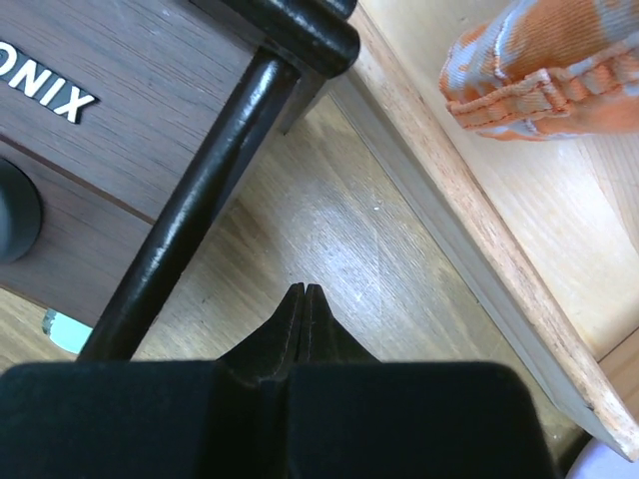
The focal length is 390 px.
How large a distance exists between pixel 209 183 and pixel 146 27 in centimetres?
3.0

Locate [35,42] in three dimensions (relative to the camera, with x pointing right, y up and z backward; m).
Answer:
(-0.049, 0.034, -0.067)

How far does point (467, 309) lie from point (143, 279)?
20.8 cm

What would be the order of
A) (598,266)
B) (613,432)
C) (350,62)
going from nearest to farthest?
(350,62), (613,432), (598,266)

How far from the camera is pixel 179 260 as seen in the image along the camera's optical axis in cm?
7.3

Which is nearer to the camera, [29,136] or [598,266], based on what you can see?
[29,136]

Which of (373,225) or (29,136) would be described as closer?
(29,136)

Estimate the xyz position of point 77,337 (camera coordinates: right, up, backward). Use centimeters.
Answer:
(-9.1, -3.6, -14.4)

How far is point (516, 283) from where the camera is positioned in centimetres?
18.0

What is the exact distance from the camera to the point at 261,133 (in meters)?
0.072

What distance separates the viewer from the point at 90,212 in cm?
11.1

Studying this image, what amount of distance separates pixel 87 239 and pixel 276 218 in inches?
4.18

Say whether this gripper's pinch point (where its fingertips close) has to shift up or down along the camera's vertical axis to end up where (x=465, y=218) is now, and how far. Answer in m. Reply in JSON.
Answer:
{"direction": "up", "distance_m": 0.030}

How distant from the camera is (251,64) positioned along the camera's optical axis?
0.235 feet

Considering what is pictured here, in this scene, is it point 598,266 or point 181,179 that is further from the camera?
point 598,266

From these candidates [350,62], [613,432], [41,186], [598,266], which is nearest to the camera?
[350,62]

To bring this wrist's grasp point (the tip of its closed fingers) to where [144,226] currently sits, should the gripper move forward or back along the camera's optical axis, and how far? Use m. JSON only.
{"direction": "back", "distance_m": 0.035}

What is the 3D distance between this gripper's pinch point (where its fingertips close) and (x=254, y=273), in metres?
0.069

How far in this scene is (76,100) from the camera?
6.9cm

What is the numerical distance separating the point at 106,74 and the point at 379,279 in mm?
178

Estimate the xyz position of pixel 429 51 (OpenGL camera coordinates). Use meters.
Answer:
(0.056, 0.100, -0.204)

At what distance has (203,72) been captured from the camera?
2.82 inches

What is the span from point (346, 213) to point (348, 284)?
41 millimetres

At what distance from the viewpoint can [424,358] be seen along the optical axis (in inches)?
9.33

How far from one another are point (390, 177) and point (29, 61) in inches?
6.72

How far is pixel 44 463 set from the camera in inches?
1.16

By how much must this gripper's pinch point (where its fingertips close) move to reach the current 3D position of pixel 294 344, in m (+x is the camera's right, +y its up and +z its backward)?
(0.000, -0.004, 0.060)
